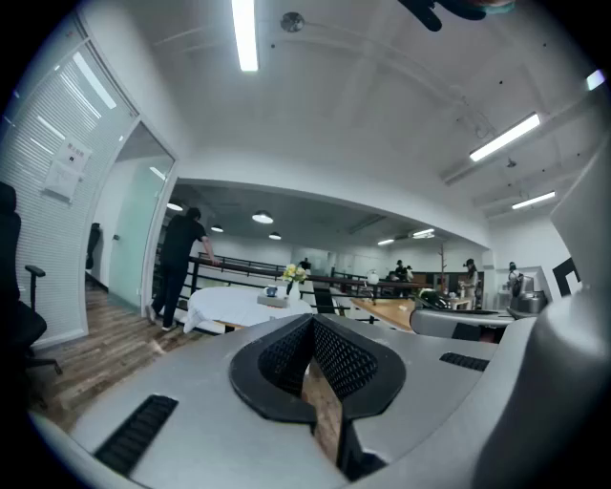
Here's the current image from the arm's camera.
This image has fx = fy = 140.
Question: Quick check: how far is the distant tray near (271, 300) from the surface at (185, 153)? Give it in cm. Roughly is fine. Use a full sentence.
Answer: The estimated distance from the surface at (185, 153) to the distant tray near (271, 300) is 253 cm.

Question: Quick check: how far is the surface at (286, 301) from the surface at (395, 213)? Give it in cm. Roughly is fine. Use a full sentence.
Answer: The estimated distance from the surface at (395, 213) to the surface at (286, 301) is 215 cm.

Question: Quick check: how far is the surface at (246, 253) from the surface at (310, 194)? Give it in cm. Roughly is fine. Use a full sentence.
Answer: The estimated distance from the surface at (310, 194) to the surface at (246, 253) is 483 cm.

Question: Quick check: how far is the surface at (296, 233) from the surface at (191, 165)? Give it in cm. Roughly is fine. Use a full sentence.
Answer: The estimated distance from the surface at (191, 165) to the surface at (296, 233) is 462 cm.

